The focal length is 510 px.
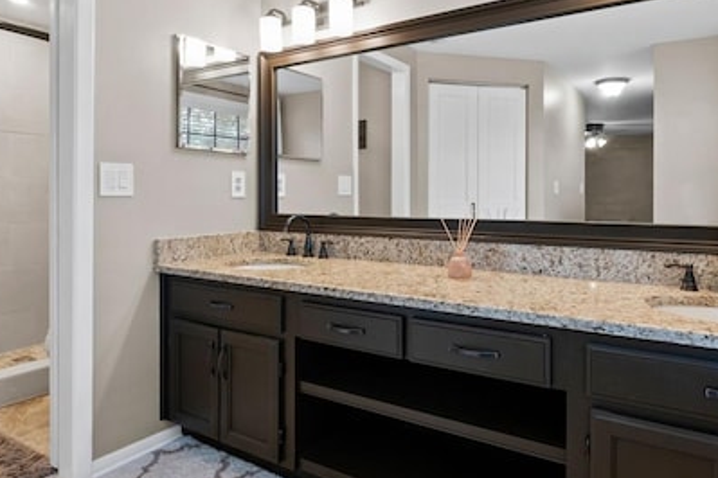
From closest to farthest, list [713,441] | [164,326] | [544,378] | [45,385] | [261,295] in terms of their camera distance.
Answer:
[713,441] → [544,378] → [261,295] → [164,326] → [45,385]

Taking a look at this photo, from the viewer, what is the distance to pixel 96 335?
7.06 feet

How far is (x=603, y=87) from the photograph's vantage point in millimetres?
1769

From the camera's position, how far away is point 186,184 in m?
2.42

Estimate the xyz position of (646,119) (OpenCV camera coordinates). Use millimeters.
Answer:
(1030, -428, 1688)

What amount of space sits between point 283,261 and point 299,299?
68cm

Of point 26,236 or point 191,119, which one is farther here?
point 26,236

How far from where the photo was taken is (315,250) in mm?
2543

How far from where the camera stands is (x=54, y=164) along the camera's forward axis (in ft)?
6.79

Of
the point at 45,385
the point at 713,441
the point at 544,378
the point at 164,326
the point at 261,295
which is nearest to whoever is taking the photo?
the point at 713,441

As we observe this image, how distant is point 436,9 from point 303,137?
935mm

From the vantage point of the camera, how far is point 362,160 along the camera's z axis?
2423mm

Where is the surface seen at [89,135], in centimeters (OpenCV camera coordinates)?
(-103, -41, 204)

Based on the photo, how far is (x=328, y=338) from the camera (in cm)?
178

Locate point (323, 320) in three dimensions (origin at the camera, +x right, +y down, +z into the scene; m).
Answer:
(-0.11, 0.27, 1.79)

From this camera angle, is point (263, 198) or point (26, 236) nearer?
point (263, 198)

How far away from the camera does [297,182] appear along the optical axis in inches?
104

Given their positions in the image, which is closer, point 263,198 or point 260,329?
point 260,329

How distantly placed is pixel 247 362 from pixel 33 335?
224 centimetres

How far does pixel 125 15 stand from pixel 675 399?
2358 mm

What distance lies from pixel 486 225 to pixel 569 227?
33 cm

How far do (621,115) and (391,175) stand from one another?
1.01 meters

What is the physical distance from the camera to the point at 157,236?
2327mm
